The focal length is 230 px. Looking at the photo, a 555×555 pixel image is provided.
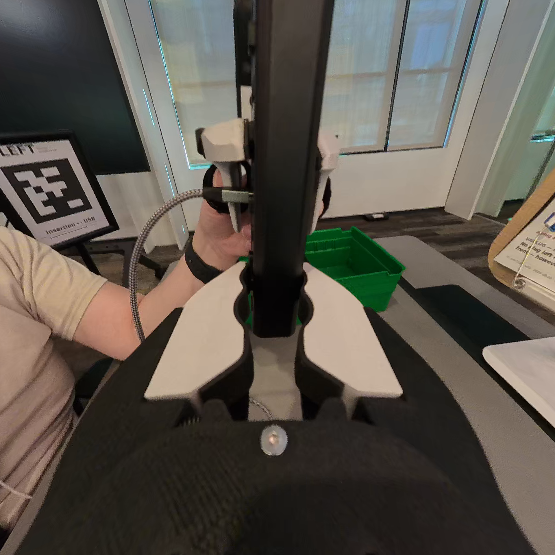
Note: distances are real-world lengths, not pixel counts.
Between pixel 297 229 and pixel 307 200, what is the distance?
1.2 centimetres

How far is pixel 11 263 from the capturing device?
12.17 inches

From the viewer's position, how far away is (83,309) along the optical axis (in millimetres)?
340

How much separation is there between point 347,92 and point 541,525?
3084 millimetres

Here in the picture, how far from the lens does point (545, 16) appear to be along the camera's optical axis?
6.179ft

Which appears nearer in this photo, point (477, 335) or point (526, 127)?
point (477, 335)

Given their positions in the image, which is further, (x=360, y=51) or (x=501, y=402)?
(x=360, y=51)

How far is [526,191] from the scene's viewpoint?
3.068m

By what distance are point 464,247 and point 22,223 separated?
2.908 m

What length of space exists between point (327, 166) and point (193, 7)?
3.012 m

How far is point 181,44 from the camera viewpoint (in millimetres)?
2080

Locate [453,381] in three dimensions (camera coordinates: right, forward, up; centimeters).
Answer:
(24.7, 32.7, -14.7)

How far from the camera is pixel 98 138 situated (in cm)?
111.5

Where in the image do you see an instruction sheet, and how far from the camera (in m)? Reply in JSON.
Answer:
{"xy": [537, 262], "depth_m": 0.276}

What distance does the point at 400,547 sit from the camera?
37 millimetres

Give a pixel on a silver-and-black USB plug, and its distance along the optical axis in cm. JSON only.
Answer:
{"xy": [231, 195], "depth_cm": 11.8}

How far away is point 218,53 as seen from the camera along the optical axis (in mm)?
2138

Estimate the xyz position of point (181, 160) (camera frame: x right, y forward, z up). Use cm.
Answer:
(-102.6, 248.5, 125.1)

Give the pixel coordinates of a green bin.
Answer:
[360,270]

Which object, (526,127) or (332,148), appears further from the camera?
(526,127)
